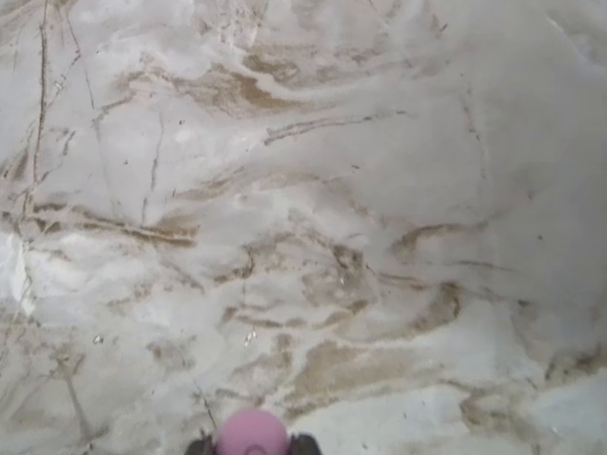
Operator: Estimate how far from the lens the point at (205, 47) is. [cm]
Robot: 21 cm
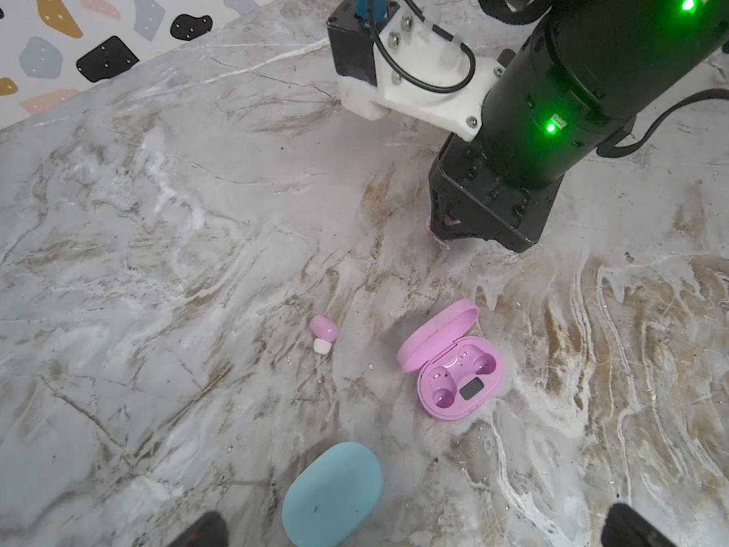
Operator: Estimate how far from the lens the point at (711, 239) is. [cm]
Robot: 27 cm
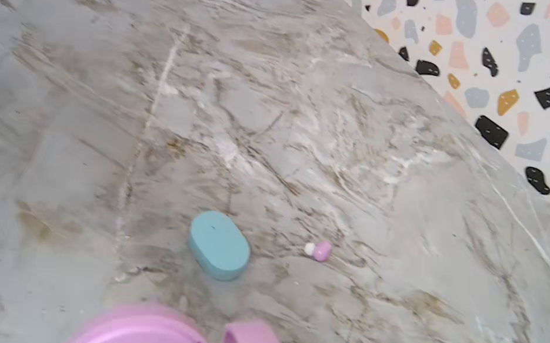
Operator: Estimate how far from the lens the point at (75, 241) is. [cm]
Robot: 33 cm
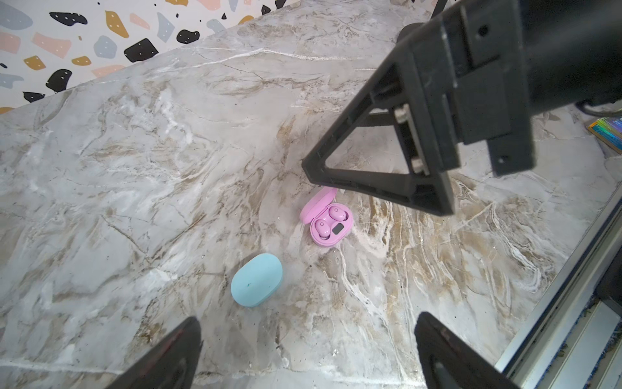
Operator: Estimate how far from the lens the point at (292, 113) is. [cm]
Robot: 38 cm
